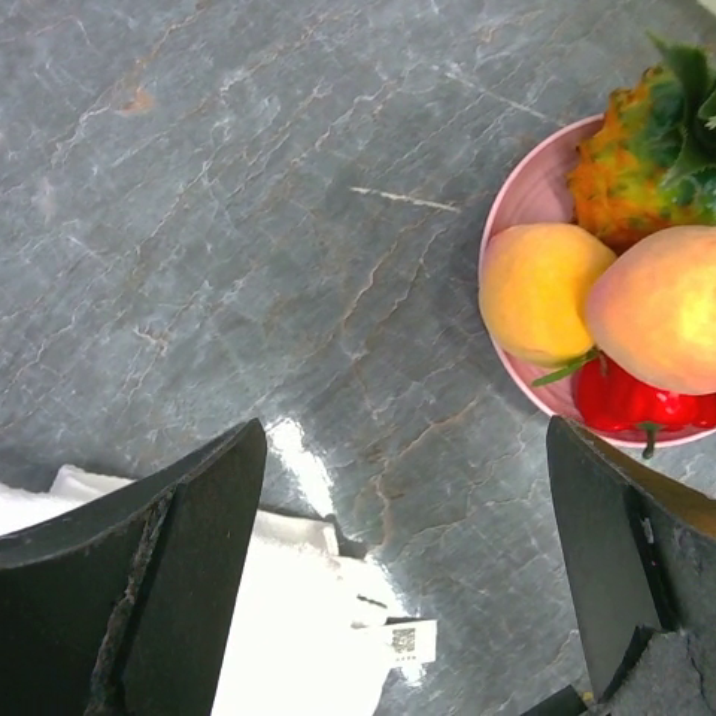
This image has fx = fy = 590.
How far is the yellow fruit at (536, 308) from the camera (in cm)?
29.7
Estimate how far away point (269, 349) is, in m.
0.347
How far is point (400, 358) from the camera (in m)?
0.354
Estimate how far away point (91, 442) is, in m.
0.336
